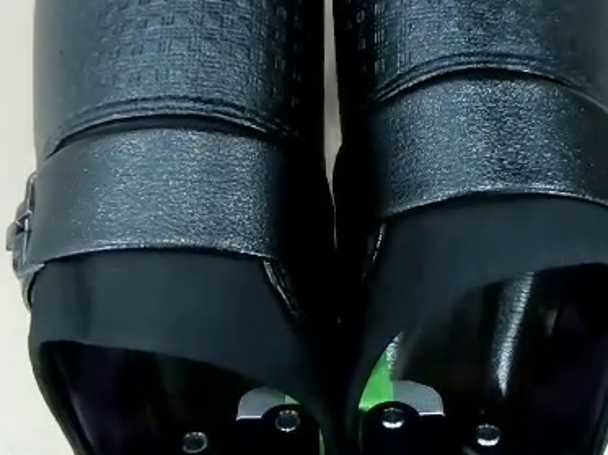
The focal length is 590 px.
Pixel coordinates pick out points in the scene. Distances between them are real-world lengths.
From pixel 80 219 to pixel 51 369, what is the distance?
35mm

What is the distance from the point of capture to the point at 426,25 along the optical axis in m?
0.10

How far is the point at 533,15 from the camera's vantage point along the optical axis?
0.327 feet

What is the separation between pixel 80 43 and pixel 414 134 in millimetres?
66

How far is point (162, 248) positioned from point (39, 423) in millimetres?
254

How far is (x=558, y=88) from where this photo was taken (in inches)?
3.87

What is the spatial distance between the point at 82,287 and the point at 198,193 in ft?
0.09

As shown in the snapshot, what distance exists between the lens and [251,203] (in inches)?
4.04

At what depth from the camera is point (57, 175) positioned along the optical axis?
0.339ft

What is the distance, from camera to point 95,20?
0.342 feet

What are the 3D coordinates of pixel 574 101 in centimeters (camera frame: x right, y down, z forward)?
(4.9, -2.3, 9.8)

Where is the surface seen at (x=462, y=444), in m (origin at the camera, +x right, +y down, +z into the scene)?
(0.028, 0.040, 0.100)

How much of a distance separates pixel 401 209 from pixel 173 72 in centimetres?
4.8

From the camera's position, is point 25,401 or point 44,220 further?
point 25,401

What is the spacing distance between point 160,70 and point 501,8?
64 mm

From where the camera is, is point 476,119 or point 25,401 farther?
point 25,401

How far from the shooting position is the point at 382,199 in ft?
0.35

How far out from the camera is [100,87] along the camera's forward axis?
104mm

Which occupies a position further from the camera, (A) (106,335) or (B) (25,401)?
(B) (25,401)

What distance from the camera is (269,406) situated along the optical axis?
0.349 ft

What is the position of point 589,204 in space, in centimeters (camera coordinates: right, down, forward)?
(4.9, -0.3, 9.4)
